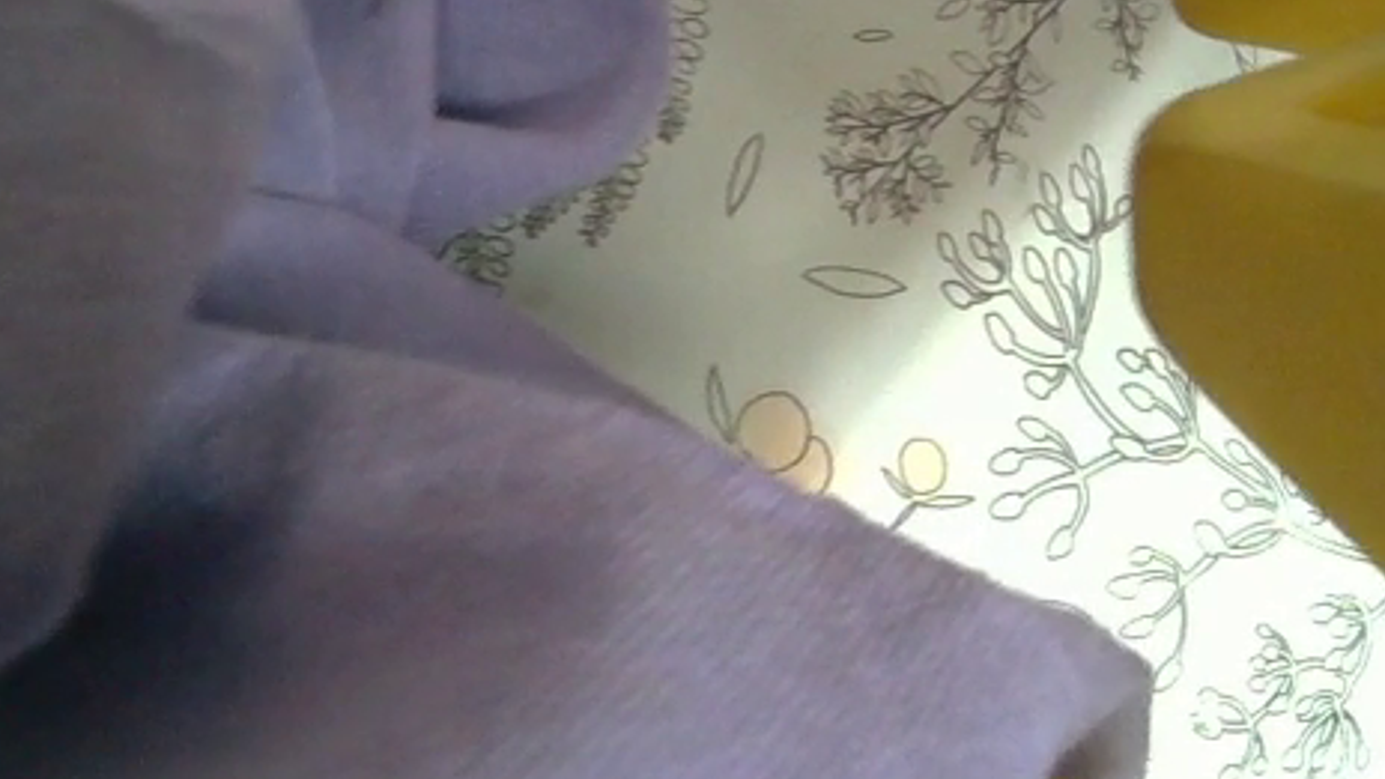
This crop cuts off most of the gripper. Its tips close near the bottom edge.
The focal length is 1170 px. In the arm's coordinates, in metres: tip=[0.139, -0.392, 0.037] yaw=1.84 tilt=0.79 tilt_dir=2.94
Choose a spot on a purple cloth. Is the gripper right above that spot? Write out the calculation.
Purple cloth: at (49, 577)
Where the gripper would land: (538, 750)
Error right in the image ≈ -0.044 m
Error up in the image ≈ 0.014 m
Image right, in the arm's axes = (cos(yaw), sin(yaw)) = (cos(1.84), sin(1.84)) = (-0.266, 0.964)
Image up, in the arm's axes = (-sin(yaw), cos(yaw)) = (-0.964, -0.266)
Move = error right * image right + error up * image up = -0.044 * (-0.266, 0.964) + 0.014 * (-0.964, -0.266) = (-0.002, -0.046) m
Goal = tip + move = (0.139, -0.392) + (-0.002, -0.046) = (0.137, -0.438) m
Distance to move = sqrt((-0.002)^2 + (-0.046)^2) = 0.046 m
Lined up (within 0.02 m)? 0.046 >= 0.02, so no
